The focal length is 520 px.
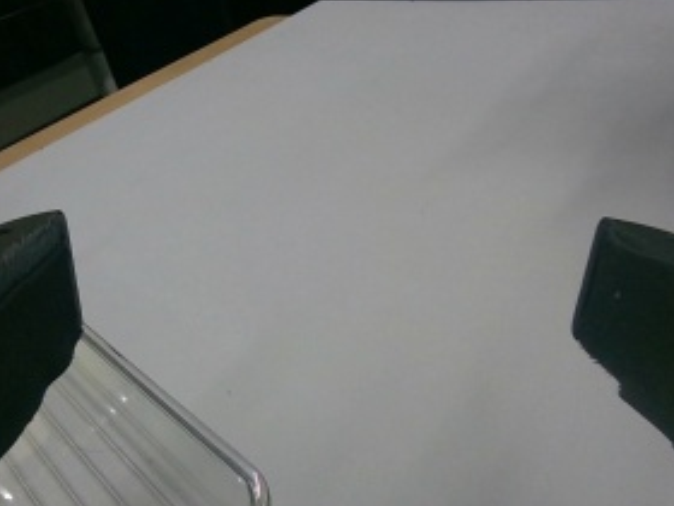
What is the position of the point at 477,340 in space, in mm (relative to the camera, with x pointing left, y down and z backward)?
(-55, 35, -211)

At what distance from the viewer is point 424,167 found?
31.8cm

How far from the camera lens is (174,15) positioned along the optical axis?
7.637 ft

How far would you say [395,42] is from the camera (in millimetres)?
498

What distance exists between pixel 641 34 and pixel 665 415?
1.455ft

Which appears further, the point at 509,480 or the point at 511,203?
the point at 511,203

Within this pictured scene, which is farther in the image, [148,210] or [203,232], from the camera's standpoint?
[148,210]

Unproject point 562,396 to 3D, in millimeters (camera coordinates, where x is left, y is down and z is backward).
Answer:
(-77, 50, -188)

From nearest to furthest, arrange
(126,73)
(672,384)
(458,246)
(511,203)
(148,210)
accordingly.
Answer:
1. (672,384)
2. (458,246)
3. (511,203)
4. (148,210)
5. (126,73)

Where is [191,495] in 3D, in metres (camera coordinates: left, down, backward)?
(0.049, 0.082, -0.171)

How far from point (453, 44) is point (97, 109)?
35.9 centimetres

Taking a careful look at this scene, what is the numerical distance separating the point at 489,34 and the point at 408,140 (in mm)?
199

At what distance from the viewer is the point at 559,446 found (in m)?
0.174

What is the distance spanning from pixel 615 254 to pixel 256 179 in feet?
0.882

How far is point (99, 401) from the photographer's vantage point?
205 mm

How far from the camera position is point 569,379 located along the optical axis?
0.635ft

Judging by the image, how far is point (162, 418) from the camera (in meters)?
0.196

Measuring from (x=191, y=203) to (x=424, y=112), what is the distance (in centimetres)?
17.6

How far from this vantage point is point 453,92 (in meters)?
0.395

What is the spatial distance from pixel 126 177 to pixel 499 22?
1.190 ft

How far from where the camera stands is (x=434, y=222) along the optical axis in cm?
27.5

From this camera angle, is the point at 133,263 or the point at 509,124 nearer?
the point at 133,263

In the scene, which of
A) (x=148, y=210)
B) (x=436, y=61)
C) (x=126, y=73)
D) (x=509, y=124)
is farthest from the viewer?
(x=126, y=73)
